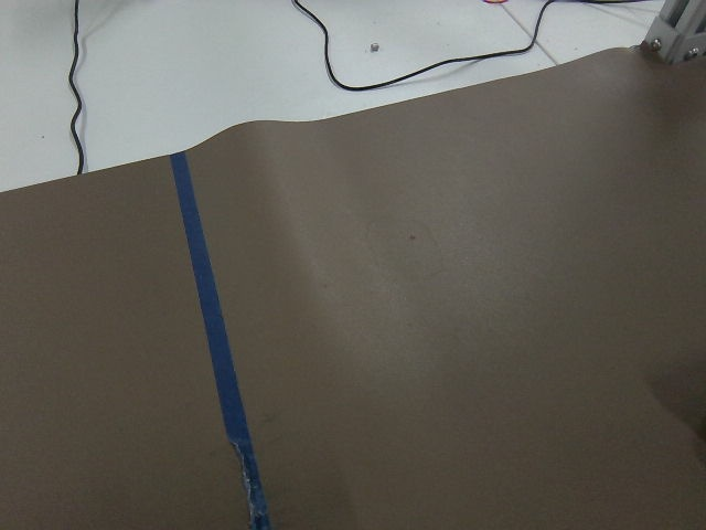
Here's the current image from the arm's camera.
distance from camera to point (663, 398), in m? 0.247 m.
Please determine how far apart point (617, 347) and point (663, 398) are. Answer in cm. 3.1 cm.
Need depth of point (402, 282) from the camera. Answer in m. 0.285 m.
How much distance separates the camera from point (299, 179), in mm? 328 mm.
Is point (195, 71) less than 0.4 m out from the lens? No.
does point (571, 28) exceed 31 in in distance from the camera No.
